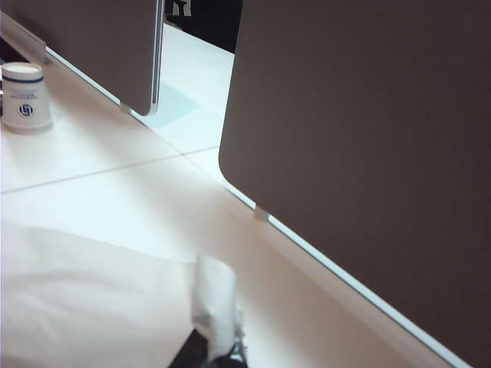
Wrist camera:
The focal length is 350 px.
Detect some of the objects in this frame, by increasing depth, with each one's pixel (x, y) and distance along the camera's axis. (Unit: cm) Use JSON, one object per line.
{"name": "dark gray divider panel", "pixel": [364, 127], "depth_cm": 34.1}
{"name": "white paper cup", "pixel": [26, 109], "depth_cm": 54.9}
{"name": "dark gray divider panel", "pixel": [113, 42], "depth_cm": 67.7}

